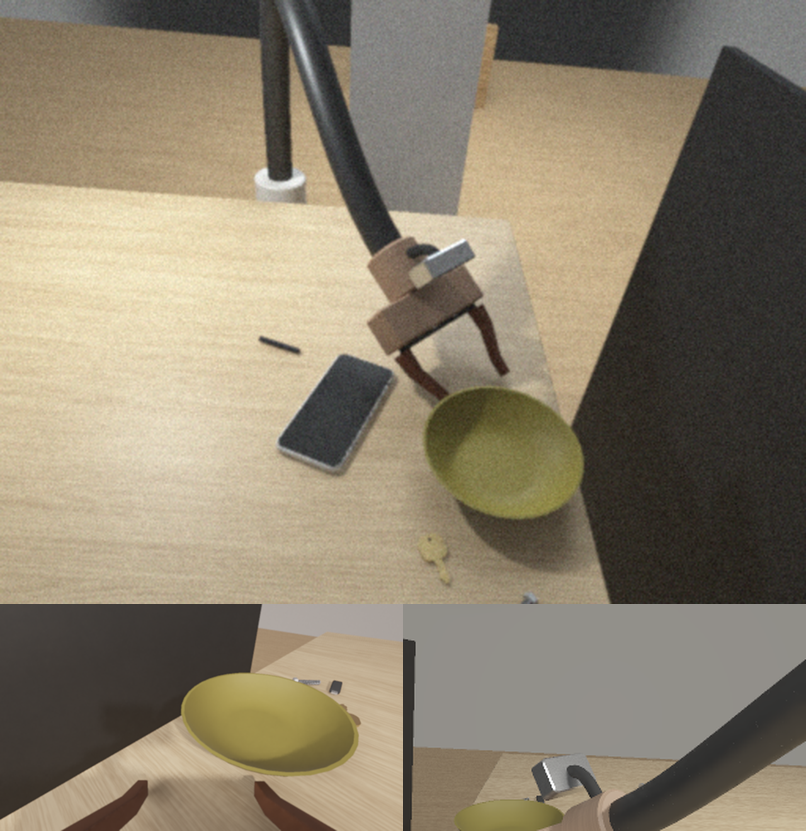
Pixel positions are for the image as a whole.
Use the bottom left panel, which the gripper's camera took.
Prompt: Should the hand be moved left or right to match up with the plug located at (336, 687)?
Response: The plug located at (336, 687)? right.

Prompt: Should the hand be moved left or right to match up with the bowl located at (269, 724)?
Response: The bowl located at (269, 724)? right.

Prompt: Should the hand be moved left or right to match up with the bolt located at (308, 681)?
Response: The bolt located at (308, 681)? right.

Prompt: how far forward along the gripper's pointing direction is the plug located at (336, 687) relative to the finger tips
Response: Roughly 13.5 cm.

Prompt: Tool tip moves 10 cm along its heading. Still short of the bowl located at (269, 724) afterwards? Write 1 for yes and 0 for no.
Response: 0

